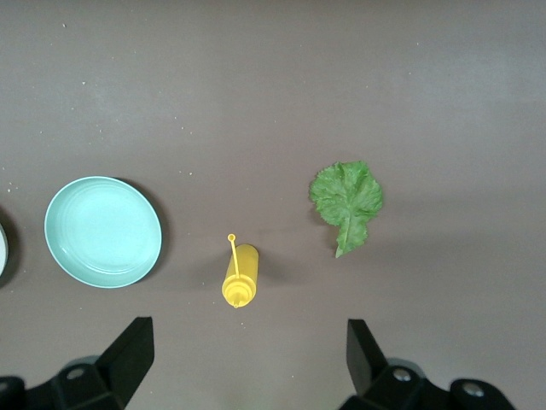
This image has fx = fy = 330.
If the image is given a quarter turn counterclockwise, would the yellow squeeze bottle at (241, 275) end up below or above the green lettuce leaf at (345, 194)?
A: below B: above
A

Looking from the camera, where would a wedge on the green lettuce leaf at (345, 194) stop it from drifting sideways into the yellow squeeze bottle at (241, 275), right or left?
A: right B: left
B

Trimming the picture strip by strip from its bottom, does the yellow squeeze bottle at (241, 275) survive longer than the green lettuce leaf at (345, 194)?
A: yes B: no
B

